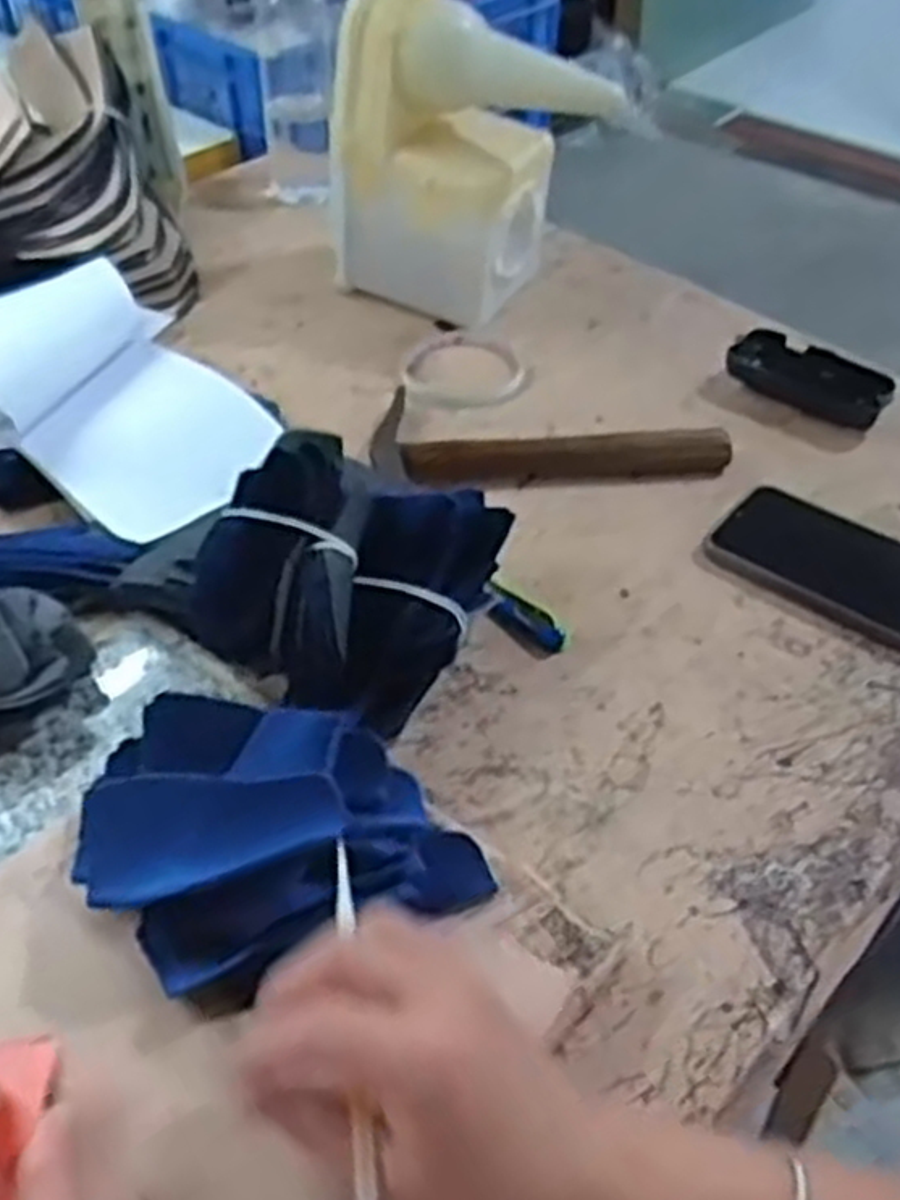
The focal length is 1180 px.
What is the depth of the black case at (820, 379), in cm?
80.3
